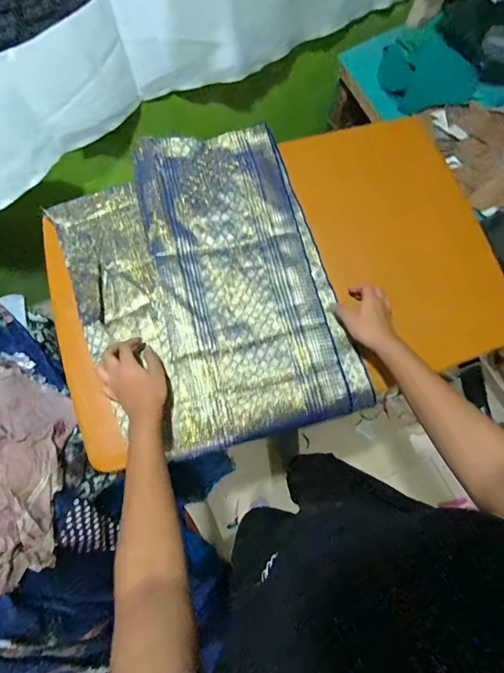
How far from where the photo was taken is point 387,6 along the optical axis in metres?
0.92

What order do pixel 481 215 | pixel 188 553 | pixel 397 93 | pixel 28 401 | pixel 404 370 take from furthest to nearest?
pixel 188 553 → pixel 397 93 → pixel 481 215 → pixel 28 401 → pixel 404 370

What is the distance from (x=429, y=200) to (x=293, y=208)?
0.23m

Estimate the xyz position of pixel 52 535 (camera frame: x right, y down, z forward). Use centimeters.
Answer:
(-34.3, 34.2, 66.5)

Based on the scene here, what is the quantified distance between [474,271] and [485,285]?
0.03 meters

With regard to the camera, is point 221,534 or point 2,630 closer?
point 2,630

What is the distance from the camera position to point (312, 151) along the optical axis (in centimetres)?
69.6

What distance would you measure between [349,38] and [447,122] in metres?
0.35

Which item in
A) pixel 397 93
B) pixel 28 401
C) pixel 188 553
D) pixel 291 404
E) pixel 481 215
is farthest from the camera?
pixel 188 553

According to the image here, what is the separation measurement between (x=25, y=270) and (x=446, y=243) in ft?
3.71

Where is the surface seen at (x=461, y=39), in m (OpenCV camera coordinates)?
(0.524, -0.743, 0.979)

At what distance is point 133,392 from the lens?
52.4 cm

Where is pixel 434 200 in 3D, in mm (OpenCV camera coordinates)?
(306, -229, 659)

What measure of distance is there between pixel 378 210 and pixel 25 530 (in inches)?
31.67

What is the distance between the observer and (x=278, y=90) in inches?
42.06

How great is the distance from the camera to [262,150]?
2.368 feet

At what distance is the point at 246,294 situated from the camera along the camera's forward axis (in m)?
0.64

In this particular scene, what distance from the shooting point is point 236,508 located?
1.26 meters

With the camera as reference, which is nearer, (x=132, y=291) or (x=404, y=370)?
(x=404, y=370)

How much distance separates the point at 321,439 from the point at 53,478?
0.86 m

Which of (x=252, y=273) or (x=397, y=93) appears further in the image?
(x=397, y=93)

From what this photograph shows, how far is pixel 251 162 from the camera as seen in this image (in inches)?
28.02

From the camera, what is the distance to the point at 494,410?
4.343 feet
